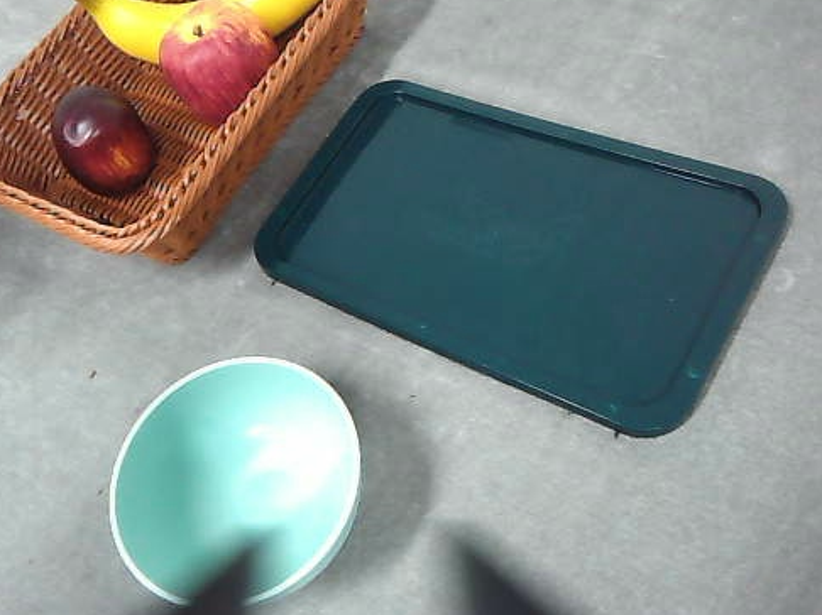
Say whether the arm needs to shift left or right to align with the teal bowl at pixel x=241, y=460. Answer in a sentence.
To center on the teal bowl at pixel x=241, y=460, the arm must translate left.
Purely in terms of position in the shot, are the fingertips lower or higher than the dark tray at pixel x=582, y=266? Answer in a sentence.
In the shot, the fingertips appear lower than the dark tray at pixel x=582, y=266.
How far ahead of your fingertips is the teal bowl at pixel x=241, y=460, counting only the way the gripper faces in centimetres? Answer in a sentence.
Only counting the approach direction, the teal bowl at pixel x=241, y=460 is forward of the fingertip plane by 25.7 cm.
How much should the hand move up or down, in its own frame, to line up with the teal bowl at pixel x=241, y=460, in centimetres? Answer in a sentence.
The gripper's vertical error to the teal bowl at pixel x=241, y=460, expressed in its own frame, is 12.3 cm down.
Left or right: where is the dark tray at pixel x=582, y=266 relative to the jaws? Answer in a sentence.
For alignment with the dark tray at pixel x=582, y=266, the direction of travel is right.
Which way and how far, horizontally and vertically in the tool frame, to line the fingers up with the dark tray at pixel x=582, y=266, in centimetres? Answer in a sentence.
To line the gripper up with the dark tray at pixel x=582, y=266 in its own frame, it should move 12.3 cm right and 2.7 cm down.
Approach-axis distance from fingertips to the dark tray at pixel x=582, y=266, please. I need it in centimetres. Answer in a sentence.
In the pointing direction, the distance still to close between the jaws and the dark tray at pixel x=582, y=266 is 29.8 cm.
